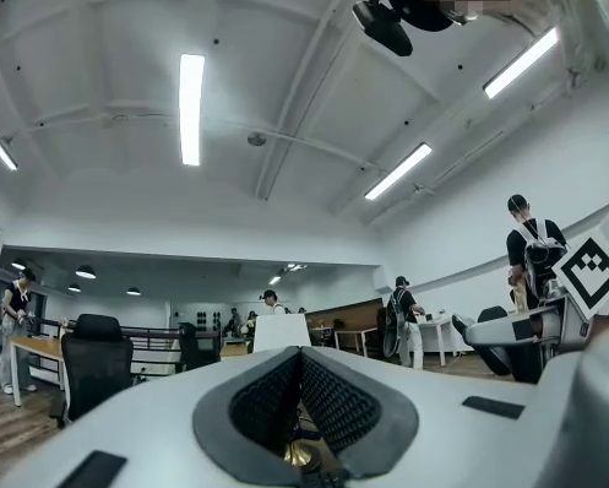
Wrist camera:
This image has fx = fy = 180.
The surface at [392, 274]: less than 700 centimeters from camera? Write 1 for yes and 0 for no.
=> 1
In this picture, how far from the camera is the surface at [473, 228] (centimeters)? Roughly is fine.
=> about 267 centimeters
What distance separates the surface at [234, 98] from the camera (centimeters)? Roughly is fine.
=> about 201 centimeters
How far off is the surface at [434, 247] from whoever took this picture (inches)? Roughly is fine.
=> about 132 inches
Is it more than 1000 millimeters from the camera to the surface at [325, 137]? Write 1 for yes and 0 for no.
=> 1
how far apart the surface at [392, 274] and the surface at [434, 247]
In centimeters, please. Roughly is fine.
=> about 122 centimeters
